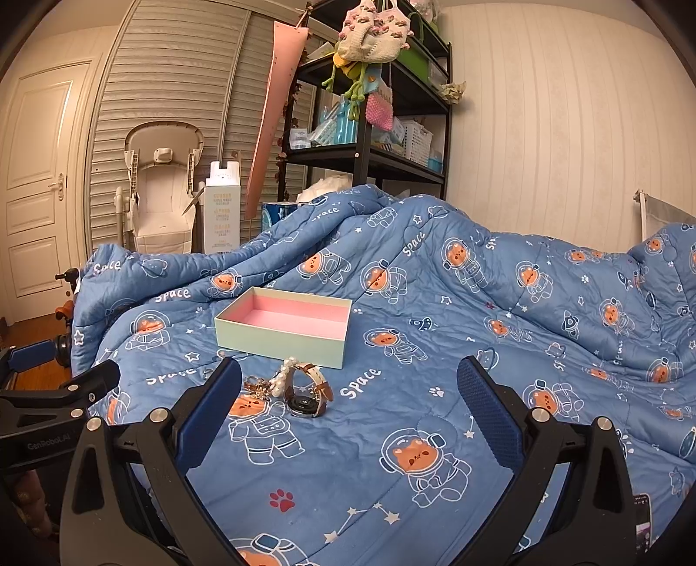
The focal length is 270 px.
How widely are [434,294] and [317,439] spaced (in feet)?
1.40

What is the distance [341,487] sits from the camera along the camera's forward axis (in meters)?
0.18

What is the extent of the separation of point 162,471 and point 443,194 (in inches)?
63.76

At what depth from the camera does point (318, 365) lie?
1.210ft

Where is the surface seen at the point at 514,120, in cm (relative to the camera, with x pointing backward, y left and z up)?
(-105.1, -91.2, 87.0)

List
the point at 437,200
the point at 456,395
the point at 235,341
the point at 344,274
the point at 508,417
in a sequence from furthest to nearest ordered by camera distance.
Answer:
the point at 437,200 > the point at 344,274 > the point at 235,341 > the point at 456,395 > the point at 508,417

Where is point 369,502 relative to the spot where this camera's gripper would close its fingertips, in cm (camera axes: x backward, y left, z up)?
(-4.1, -1.8, -15.3)

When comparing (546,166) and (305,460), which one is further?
(546,166)

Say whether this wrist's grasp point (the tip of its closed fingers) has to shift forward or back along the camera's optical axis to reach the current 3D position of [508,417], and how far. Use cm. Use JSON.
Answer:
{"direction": "back", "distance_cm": 6.3}

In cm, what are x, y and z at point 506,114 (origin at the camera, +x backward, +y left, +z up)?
(-106.9, -88.1, 91.8)

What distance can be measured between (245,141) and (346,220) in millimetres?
1371

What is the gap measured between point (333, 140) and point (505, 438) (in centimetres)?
118.3

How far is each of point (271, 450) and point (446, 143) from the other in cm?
162.6

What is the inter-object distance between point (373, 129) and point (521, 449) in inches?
38.80

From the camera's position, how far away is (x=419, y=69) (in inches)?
38.77

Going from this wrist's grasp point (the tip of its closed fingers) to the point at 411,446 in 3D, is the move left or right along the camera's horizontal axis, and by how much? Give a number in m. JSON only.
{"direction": "right", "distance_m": 0.067}

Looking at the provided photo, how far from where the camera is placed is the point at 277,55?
0.79 m

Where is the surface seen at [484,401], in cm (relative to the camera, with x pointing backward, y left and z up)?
(-8.2, -5.1, -4.5)

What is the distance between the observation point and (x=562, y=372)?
1.058 feet

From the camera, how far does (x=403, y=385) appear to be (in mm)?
340

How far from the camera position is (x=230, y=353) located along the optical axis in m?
0.36

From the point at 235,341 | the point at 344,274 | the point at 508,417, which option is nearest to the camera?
the point at 508,417

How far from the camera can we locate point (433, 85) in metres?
1.09

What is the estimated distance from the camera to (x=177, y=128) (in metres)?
1.09

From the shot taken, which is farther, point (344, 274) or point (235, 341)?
point (344, 274)

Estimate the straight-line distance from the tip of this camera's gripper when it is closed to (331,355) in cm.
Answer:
24.2

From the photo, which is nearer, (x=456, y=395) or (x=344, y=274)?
(x=456, y=395)
